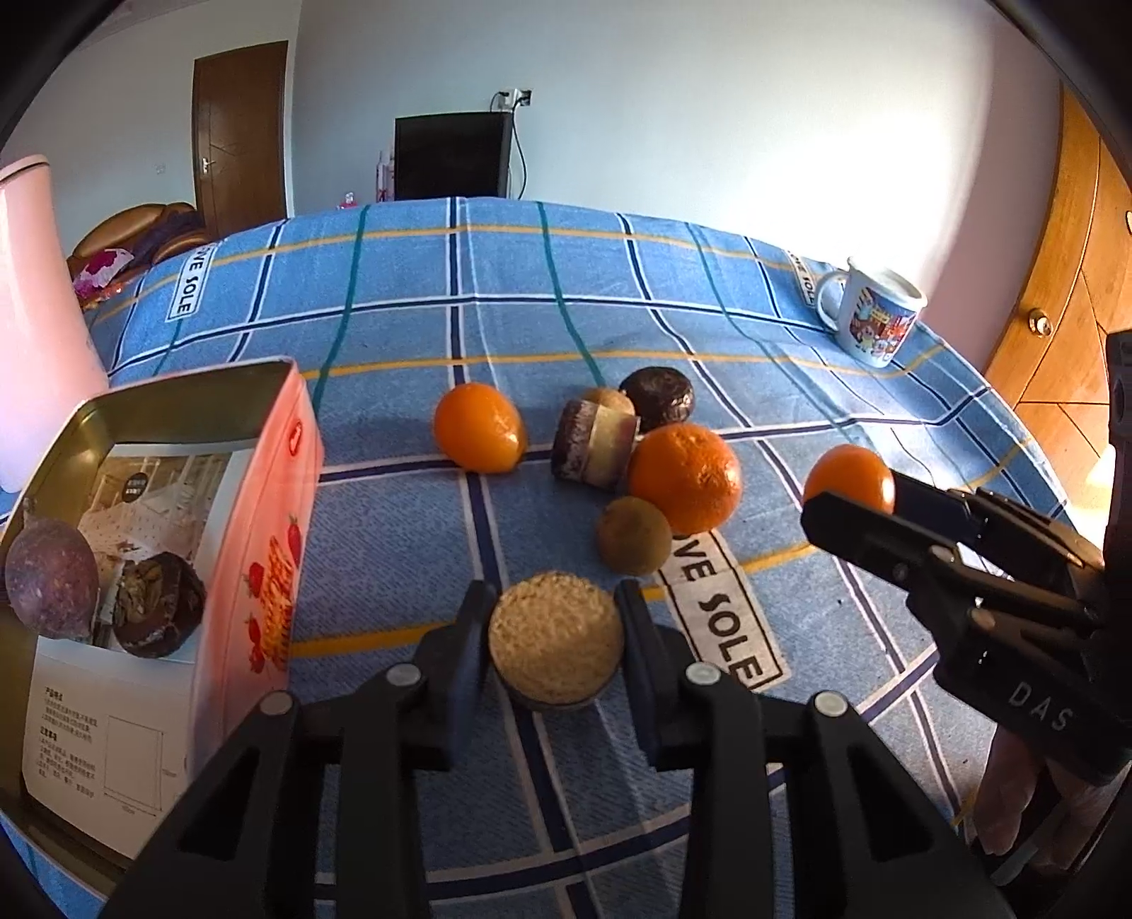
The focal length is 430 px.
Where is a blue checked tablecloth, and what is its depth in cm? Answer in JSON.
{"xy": [707, 339], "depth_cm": 30.1}
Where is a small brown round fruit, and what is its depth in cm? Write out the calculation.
Location: (632, 534)
Endpoints: (597, 534), (672, 539)
Span in pixels = sqrt((672 - 597)^2 + (539 - 534)^2) = 75 px
True span ≈ 2.7 cm
Distance = focal length * true span / span in pixels = 430 * 2.7 / 75 = 15.5 cm
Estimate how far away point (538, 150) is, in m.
1.250
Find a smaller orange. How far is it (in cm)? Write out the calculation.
Location: (481, 428)
Endpoints: (443, 394), (515, 466)
Span in pixels = sqrt((515 - 443)^2 + (466 - 394)^2) = 102 px
True span ≈ 4.1 cm
Distance = focal length * true span / span in pixels = 430 * 4.1 / 102 = 17.3 cm
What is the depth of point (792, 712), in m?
0.067
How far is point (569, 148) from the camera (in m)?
1.172
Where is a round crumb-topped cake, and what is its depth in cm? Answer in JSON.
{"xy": [556, 647], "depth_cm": 9.6}
